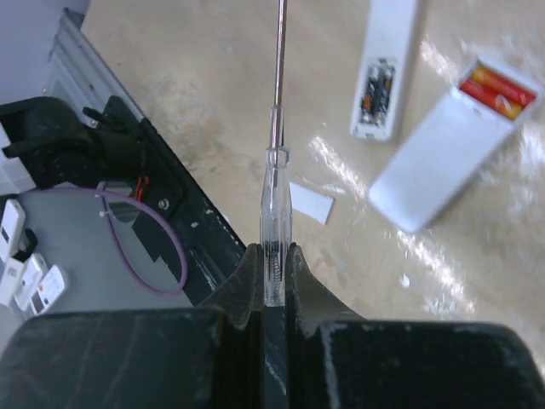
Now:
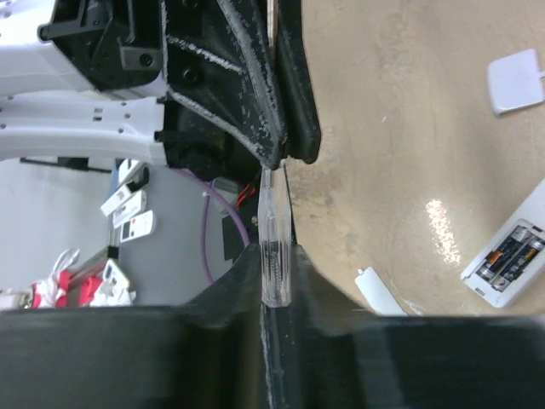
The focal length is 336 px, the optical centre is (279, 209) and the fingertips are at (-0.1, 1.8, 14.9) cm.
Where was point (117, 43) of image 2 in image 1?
out of view
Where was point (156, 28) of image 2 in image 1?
out of view
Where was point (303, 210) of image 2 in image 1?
[202, 170]
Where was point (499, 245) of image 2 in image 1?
[365, 90]
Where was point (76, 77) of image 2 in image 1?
out of view
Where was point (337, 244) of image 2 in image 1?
[245, 178]
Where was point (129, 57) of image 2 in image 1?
out of view
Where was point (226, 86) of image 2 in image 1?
out of view
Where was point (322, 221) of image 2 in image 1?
[222, 168]
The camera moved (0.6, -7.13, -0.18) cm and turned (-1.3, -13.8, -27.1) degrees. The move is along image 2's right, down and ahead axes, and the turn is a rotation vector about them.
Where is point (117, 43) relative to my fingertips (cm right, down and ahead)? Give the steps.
Match in image 1: out of view, so can't triangulate
Depth by eye: about 22.1 cm
Right of the camera: about -10.8 cm
Down from the camera: about -11.1 cm
Offset = (right, down, depth) - fingertips = (-10.8, -11.1, 22.1) - (-0.1, 1.8, 14.9) = (-10.7, -12.9, 7.2) cm
Would the fingertips close on that exact spot? no
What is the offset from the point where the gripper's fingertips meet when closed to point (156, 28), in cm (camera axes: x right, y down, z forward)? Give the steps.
Match in image 1: out of view, so can't triangulate
Depth by eye: about 15.5 cm
Right of the camera: about -5.8 cm
Down from the camera: about -8.5 cm
Offset = (right, down, depth) - fingertips = (-5.8, -8.5, 15.5) - (-0.1, 1.8, 14.9) = (-5.7, -10.3, 0.6) cm
Would the fingertips close on that exact spot? no
